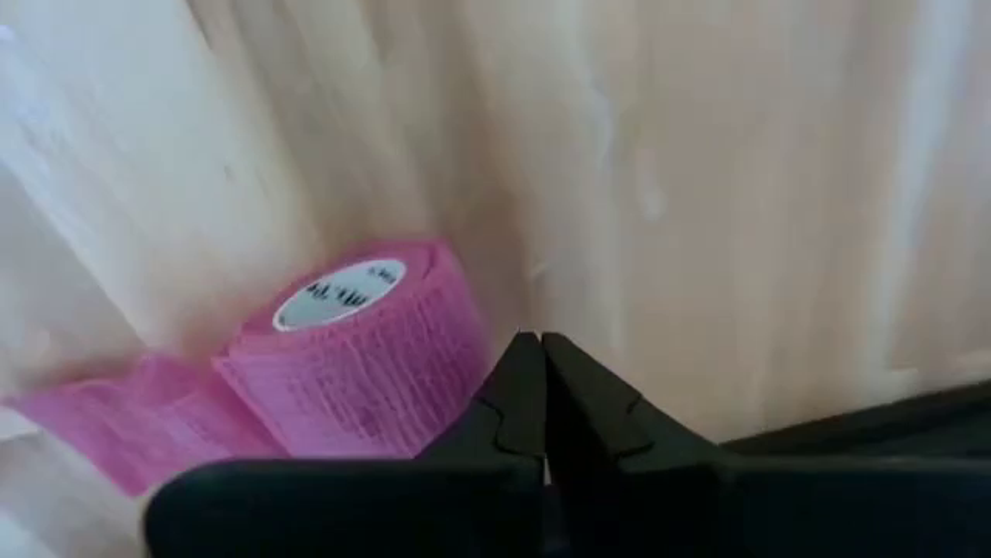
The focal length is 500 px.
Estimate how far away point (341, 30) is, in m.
0.11
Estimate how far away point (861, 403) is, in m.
0.17
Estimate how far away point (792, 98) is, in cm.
12.3
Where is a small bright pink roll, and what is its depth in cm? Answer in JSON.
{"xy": [352, 365], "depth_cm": 10.7}
